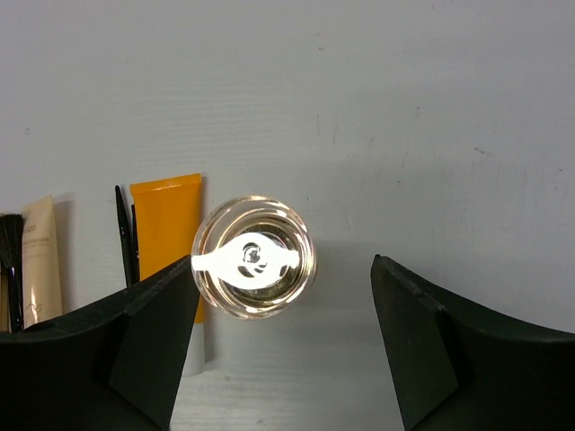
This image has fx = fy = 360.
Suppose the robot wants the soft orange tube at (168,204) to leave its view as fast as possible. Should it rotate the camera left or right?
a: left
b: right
b
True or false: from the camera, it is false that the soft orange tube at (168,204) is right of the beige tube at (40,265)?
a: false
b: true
a
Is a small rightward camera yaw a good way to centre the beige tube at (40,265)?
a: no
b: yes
a
